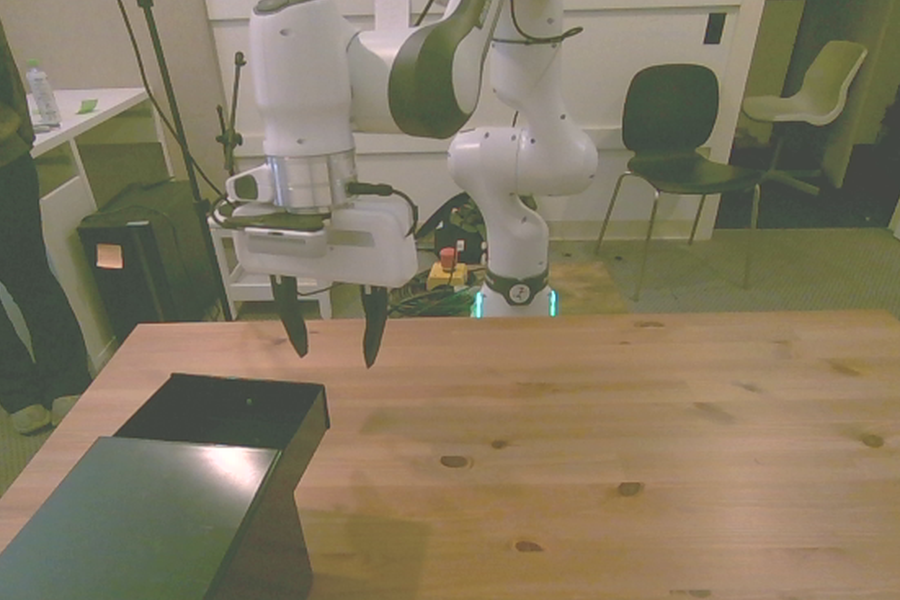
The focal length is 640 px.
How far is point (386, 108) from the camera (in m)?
0.593
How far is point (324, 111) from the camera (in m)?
0.557
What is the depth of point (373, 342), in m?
0.664
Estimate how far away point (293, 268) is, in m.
0.651
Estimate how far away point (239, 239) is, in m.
0.660
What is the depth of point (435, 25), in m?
0.568
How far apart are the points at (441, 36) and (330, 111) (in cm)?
11.7
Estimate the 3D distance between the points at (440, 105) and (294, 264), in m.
0.208
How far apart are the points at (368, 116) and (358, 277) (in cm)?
15.2
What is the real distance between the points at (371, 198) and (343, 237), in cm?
4.6
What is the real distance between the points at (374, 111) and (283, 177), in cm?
10.9
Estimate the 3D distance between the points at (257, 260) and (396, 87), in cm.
22.3
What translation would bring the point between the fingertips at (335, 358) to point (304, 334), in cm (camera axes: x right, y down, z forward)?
-3.6, -2.7, 0.8
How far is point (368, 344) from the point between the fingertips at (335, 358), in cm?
5.9
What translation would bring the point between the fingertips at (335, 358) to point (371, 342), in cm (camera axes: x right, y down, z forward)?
4.3, -1.6, -4.2
